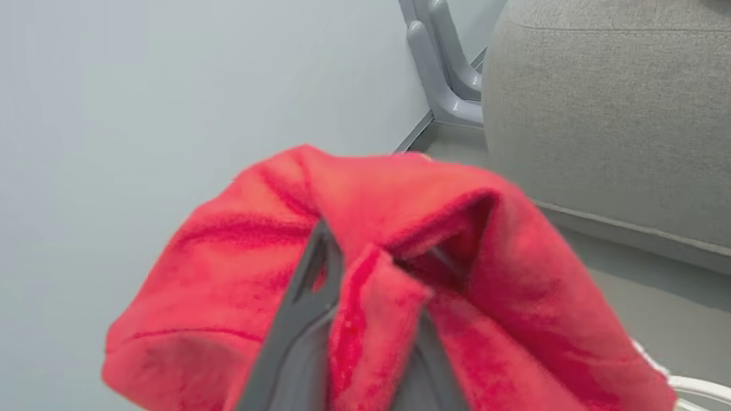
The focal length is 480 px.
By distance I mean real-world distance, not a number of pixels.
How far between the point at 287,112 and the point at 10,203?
13.15 inches

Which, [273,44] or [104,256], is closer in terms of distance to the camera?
[104,256]

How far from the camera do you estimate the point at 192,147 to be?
21.31 inches

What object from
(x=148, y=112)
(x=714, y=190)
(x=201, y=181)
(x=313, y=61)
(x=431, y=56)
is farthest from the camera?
(x=431, y=56)

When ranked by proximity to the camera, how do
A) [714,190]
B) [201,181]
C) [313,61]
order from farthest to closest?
[313,61]
[201,181]
[714,190]

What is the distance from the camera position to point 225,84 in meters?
0.551

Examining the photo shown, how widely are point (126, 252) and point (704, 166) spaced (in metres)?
0.571

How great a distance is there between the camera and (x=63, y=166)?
0.443 metres

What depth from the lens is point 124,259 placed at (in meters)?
0.512

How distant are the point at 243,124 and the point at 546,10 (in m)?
0.356

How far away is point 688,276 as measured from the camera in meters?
0.583

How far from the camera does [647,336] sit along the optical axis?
550 millimetres

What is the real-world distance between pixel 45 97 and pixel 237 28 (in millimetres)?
222

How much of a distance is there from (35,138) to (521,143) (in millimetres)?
492

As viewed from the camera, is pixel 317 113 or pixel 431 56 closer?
pixel 317 113

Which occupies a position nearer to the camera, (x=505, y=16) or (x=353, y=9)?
(x=505, y=16)

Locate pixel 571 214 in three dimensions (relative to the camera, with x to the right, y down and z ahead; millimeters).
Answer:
(240, 10, 570)

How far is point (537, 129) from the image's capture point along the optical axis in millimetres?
508

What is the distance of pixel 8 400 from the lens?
1.496 ft

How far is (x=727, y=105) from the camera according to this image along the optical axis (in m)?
0.380

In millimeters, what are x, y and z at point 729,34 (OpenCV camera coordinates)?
(278, -131, 370)

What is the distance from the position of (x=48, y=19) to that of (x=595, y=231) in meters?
0.609

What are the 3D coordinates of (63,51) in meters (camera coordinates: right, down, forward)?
(-0.279, -0.143, 0.418)
